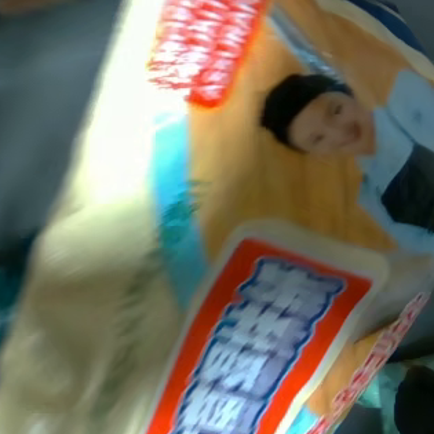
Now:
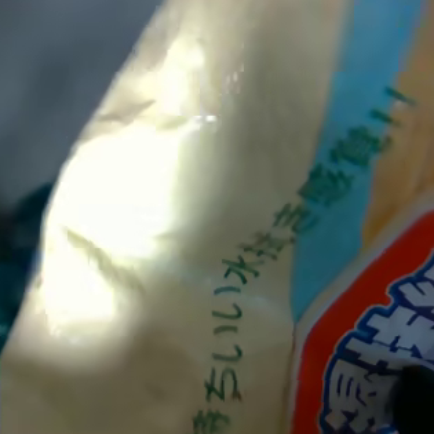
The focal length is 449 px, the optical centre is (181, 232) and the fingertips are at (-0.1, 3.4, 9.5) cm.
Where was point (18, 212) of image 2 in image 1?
[27, 237]
